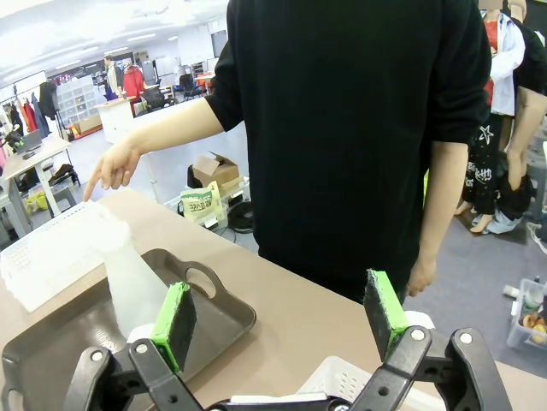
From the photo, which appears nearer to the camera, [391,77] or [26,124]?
[391,77]

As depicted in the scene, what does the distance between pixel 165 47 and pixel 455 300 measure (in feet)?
20.730

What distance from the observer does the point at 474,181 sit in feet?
5.997

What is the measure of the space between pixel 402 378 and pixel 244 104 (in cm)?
49.3

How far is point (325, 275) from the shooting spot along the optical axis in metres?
0.545

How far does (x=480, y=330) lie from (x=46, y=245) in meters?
1.694

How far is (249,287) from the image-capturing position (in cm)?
49.5

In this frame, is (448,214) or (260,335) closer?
(260,335)

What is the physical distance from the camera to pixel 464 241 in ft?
5.749

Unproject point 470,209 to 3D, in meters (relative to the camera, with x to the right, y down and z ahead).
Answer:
(1.480, -0.035, 2.013)

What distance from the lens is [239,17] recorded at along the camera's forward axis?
1.360ft

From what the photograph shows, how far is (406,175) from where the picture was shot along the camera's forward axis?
1.334ft

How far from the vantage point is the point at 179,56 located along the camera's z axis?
216.65 inches

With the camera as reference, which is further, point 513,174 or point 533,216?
point 533,216

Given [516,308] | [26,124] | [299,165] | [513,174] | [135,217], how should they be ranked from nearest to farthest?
[299,165]
[135,217]
[516,308]
[513,174]
[26,124]

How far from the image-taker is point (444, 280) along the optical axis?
150.8 cm

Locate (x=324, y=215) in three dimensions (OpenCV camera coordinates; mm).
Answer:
(78, 2, 478)

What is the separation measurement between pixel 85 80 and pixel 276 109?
664.0 cm

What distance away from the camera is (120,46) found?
4.959 metres

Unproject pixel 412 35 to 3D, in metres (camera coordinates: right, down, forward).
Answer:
(0.165, -0.213, 0.300)

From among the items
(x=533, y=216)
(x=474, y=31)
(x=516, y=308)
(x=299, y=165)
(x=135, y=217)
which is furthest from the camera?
(x=533, y=216)

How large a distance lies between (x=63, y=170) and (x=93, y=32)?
3085mm

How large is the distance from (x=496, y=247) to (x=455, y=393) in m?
2.091
